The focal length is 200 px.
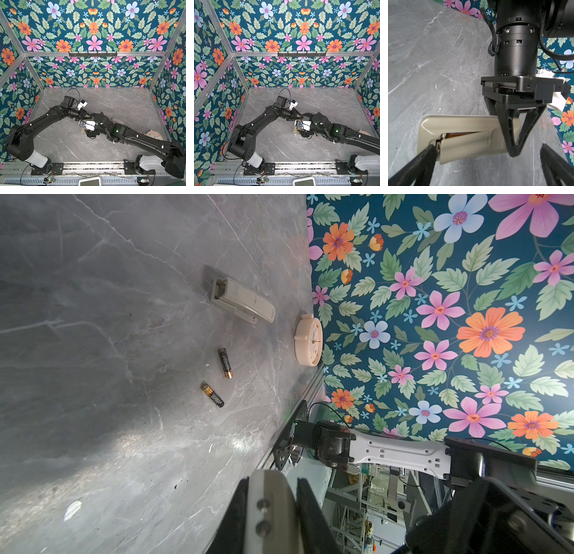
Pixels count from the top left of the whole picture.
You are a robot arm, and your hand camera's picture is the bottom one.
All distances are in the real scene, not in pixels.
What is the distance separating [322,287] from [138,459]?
2.087 feet

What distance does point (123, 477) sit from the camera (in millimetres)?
195

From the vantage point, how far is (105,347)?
17.5cm

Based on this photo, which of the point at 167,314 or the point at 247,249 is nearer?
the point at 167,314

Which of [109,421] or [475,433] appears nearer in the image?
[109,421]

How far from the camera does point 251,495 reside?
0.254 ft

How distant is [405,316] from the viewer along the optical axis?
57.6 centimetres

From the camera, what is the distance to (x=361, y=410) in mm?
776

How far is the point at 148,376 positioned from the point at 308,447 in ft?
1.294

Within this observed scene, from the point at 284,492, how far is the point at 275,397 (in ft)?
1.229

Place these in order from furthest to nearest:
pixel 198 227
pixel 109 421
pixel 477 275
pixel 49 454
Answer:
pixel 477 275 > pixel 198 227 > pixel 109 421 > pixel 49 454

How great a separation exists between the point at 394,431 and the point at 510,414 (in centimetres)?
29.7

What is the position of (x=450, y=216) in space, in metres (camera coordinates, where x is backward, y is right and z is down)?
(-0.454, 0.397, -0.336)

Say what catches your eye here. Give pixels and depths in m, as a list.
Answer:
- cream stepped block (242, 299): 0.273 m
- batteries (224, 362): 0.297 m

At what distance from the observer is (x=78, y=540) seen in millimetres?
169

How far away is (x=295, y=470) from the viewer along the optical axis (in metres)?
0.575

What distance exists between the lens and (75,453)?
0.163 meters

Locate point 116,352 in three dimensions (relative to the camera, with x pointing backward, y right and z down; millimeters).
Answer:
(-181, -144, -21)
